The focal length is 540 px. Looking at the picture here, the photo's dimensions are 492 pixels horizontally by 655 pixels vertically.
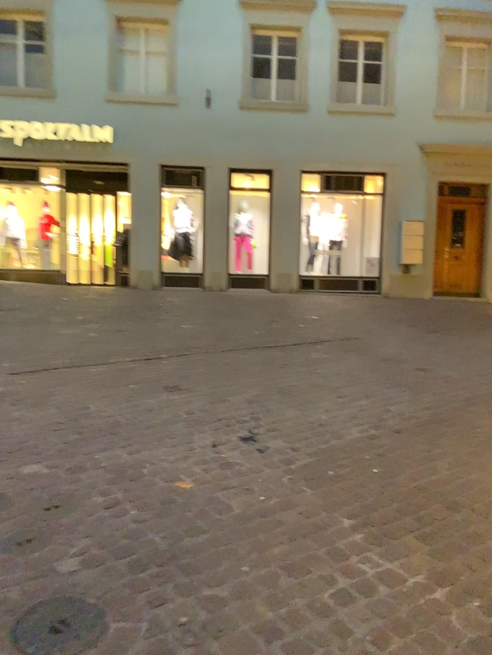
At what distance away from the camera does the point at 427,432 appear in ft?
11.7

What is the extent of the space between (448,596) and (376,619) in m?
0.31

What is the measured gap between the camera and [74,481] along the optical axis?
2.66m

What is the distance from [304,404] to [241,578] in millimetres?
2227

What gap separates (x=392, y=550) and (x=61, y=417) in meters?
2.24

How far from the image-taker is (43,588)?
187cm

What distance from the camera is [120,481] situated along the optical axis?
2.70 m

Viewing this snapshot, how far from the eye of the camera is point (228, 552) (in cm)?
214

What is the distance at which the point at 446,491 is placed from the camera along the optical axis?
2738 mm

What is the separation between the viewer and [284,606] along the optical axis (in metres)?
1.85

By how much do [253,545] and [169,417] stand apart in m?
1.61

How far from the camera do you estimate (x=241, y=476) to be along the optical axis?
9.33ft

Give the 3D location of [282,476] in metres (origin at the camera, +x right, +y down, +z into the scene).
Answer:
(0.20, 0.82, 2.87)

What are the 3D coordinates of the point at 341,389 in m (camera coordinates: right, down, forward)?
(0.81, 0.58, 4.58)

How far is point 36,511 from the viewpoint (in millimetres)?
2365

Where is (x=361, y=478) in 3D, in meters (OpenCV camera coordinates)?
(0.61, 0.84, 2.87)

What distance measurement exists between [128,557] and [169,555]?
16 cm
